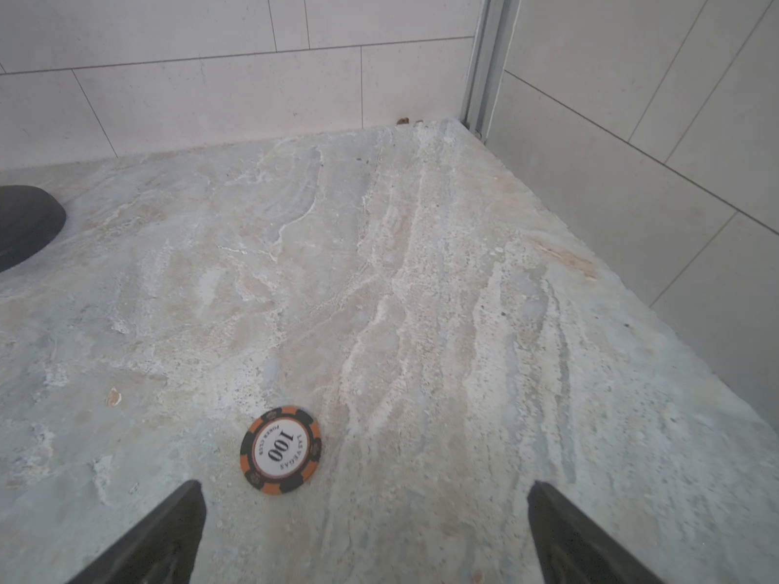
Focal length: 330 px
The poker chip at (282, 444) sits 9 cm from the gripper's fingertips.
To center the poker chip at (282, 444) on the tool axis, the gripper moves 4 cm to the left and 5 cm down.
